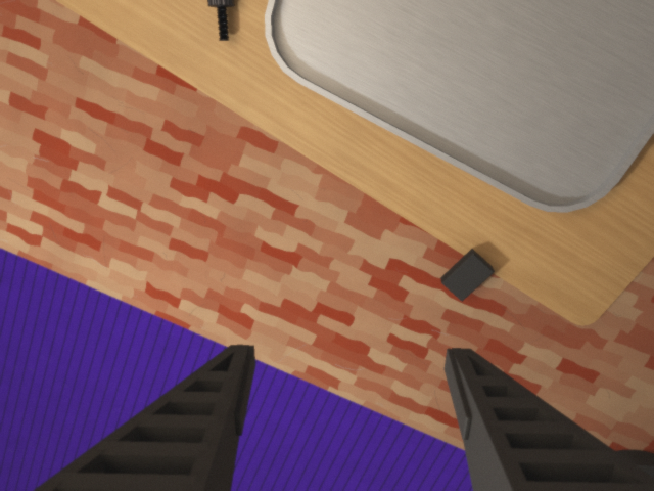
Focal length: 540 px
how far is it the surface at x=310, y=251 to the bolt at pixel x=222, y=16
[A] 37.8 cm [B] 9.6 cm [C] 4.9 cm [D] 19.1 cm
[D]
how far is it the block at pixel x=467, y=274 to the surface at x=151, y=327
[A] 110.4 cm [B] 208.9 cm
[A]
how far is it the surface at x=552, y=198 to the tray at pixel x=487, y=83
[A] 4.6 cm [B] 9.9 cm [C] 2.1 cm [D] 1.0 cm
[B]
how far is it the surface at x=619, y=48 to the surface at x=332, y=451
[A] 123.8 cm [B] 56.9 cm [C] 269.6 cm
[A]
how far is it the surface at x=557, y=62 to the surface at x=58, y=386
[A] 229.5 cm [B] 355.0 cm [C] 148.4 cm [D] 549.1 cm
[C]
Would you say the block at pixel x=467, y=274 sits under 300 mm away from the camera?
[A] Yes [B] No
[B]
